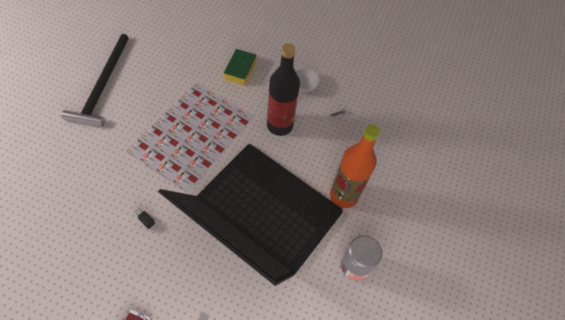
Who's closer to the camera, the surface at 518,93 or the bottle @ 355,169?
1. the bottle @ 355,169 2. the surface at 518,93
1
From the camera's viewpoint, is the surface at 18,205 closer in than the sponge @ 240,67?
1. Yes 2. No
1
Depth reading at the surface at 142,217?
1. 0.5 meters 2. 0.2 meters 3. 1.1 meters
3
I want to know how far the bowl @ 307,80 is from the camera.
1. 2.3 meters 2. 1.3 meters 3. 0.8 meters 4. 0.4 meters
2
